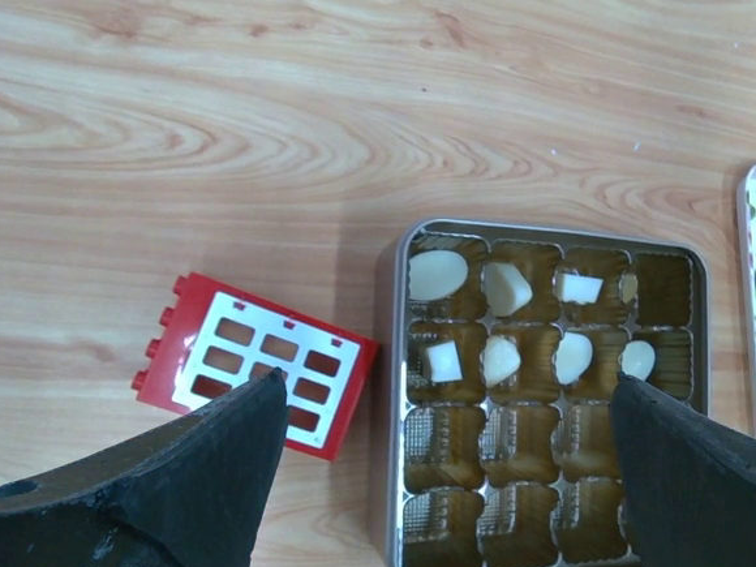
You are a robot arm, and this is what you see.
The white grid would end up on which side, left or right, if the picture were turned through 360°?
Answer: left
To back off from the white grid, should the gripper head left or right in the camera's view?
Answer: right
